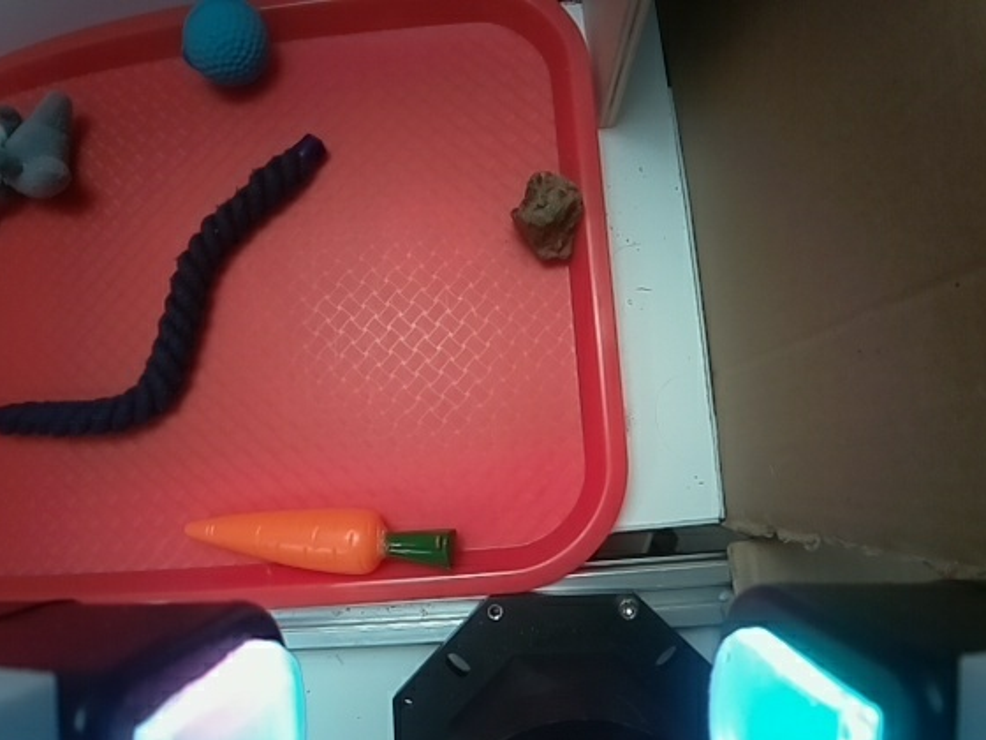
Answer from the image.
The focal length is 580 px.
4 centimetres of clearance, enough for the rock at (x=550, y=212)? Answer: yep
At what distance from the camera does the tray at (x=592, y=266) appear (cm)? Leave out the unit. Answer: 26.8
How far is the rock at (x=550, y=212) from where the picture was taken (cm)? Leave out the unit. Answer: 25.4
